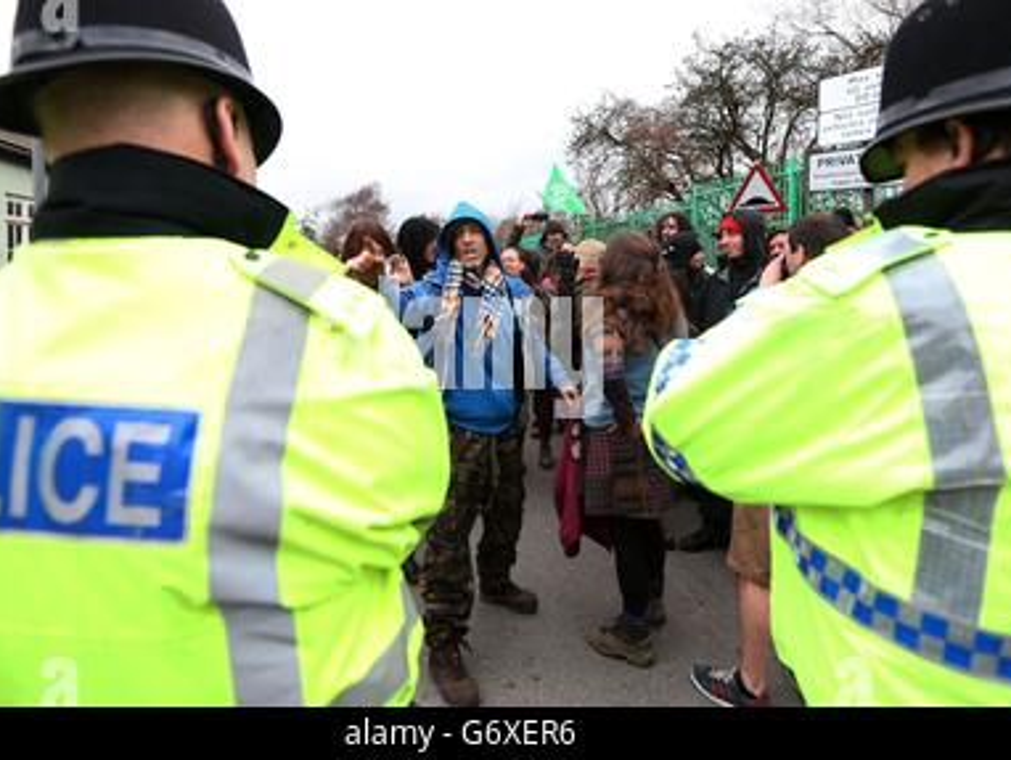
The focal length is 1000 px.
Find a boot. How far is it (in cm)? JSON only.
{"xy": [623, 642], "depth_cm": 376.8}
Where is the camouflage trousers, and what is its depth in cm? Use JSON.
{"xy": [456, 525], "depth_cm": 364.8}
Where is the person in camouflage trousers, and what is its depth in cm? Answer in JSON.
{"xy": [480, 432], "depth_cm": 376.3}
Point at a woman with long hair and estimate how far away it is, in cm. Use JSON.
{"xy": [623, 440], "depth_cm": 368.7}
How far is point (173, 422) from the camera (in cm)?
161.2
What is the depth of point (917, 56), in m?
1.882
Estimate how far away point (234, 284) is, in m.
1.683
